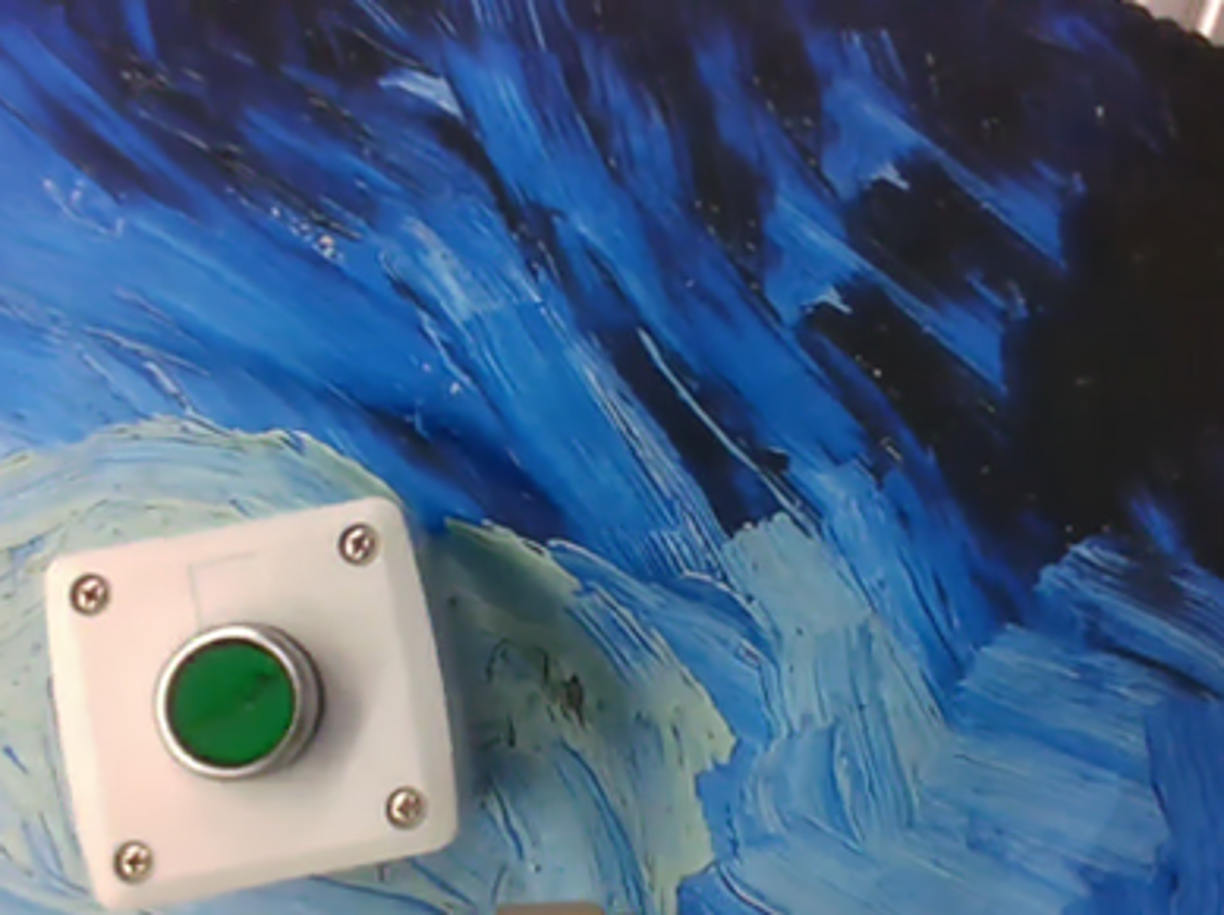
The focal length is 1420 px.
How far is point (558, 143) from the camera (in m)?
0.342
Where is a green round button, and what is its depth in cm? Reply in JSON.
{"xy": [234, 705], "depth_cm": 25.1}
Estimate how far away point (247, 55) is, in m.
0.345
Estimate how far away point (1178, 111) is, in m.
0.342
